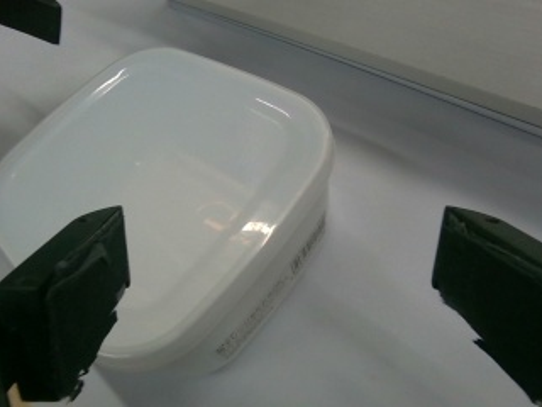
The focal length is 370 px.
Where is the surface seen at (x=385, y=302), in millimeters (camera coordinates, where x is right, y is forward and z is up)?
(48, 158, -42)

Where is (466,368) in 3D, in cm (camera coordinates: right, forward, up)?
(7.3, 14.1, -6.2)

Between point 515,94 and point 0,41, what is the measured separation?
1.396ft

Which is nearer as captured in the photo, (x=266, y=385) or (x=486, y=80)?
(x=266, y=385)

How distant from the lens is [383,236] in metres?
0.174

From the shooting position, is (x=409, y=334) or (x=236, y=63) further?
(x=236, y=63)

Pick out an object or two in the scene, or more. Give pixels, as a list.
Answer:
- box (170, 185)

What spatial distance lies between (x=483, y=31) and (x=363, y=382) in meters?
0.192

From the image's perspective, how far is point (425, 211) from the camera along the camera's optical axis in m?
0.176

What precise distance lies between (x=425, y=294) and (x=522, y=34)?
0.149m

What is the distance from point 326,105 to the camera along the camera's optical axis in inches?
8.71

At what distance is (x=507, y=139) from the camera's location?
187mm

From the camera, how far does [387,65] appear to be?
212 millimetres

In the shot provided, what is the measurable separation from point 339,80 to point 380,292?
0.133 metres

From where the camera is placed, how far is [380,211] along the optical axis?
180 millimetres

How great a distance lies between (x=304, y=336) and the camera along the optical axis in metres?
0.157

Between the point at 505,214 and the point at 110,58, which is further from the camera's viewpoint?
the point at 110,58

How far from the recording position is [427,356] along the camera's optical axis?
0.477ft
